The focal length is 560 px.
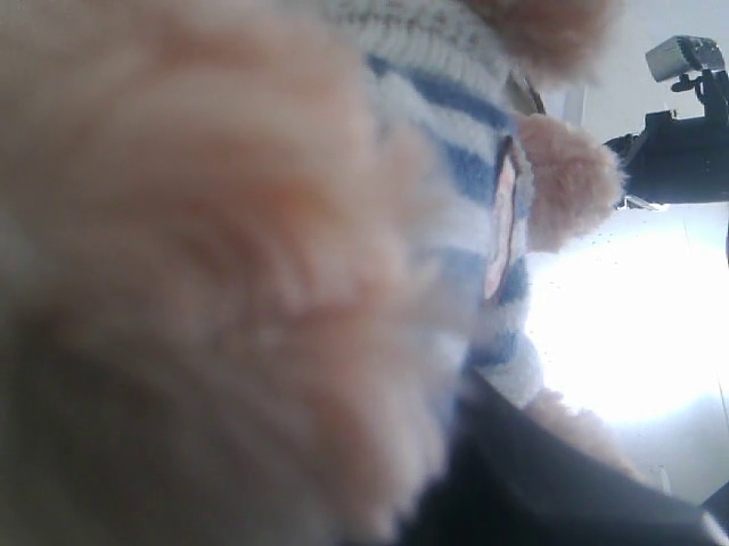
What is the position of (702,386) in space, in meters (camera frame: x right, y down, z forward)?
(0.442, 0.180, 0.736)

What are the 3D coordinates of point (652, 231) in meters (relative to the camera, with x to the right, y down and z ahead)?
(0.380, -0.021, 0.743)

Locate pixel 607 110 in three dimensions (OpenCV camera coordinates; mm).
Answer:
(313, -175, 722)

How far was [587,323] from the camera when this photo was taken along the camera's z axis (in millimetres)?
516

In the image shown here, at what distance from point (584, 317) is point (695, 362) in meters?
0.330

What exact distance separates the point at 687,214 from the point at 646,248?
0.270m

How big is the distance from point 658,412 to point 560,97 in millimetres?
349

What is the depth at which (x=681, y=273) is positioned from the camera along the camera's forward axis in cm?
79.7

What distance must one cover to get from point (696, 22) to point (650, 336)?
0.651 m

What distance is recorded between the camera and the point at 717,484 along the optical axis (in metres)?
0.683

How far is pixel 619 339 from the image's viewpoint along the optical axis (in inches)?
22.19

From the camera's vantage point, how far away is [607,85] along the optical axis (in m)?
0.748

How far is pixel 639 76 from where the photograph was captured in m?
0.891

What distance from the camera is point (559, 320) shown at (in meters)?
0.478

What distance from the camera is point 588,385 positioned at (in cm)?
48.9

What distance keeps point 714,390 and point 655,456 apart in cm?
28.4

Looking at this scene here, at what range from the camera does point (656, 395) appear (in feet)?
1.984
